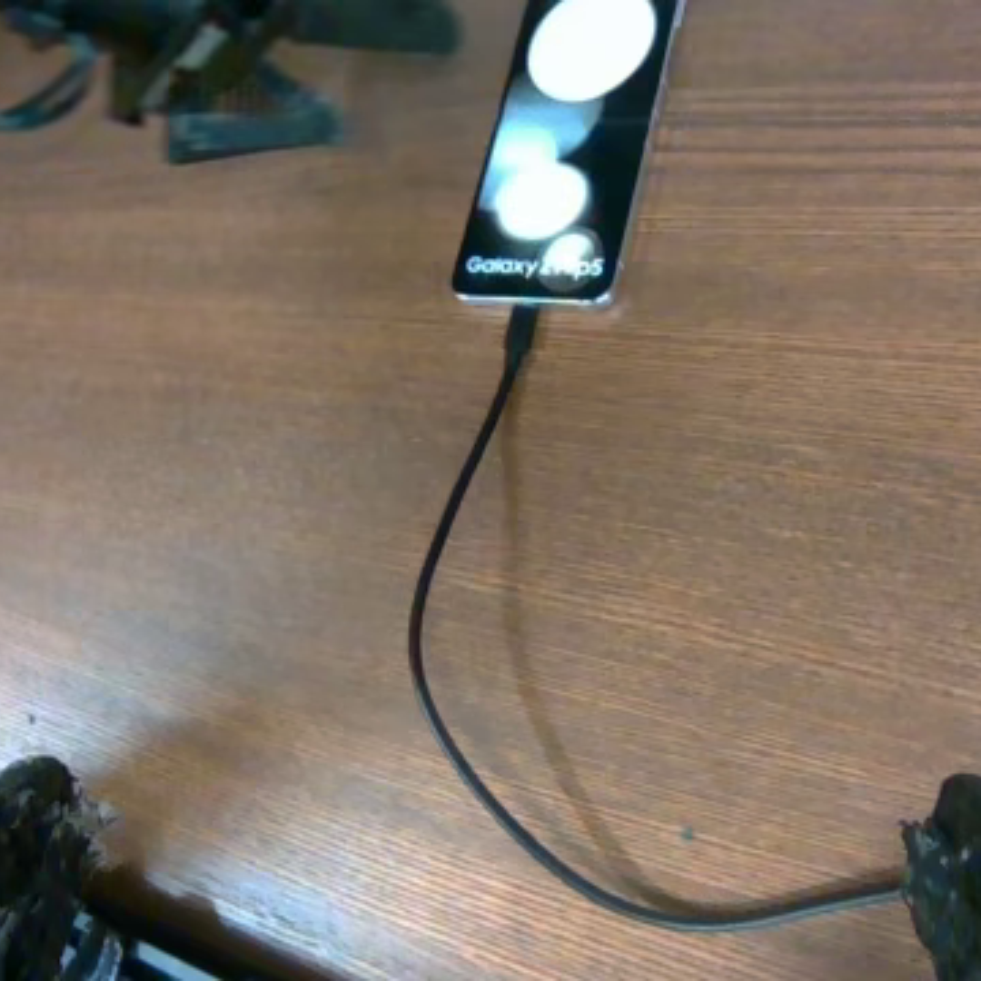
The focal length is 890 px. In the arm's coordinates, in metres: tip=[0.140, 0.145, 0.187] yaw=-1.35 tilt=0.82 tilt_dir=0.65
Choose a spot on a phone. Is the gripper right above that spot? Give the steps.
Phone: at (562, 167)
Going straight down, the gripper lands at: (776, 778)
Offset right in the picture ≈ -0.067 m
Offset up in the picture ≈ 0.237 m
Picture right, in the arm's axes = (cos(yaw), sin(yaw)) = (cos(-1.35), sin(-1.35)) = (0.219, -0.976)
Picture up, in the arm's axes = (-sin(yaw), cos(yaw)) = (0.976, 0.219)
Move = offset right × picture right + offset up × picture up = -0.067 × (0.219, -0.976) + 0.237 × (0.976, 0.219) = (0.217, 0.117) m
Goal = tip + move = (0.140, 0.145) + (0.217, 0.117) = (0.357, 0.262) m
Length of the move = √(0.217² + 0.117²) = 0.247 m
Lined up (within 0.02 m)? 0.247 ≥ 0.02, so no
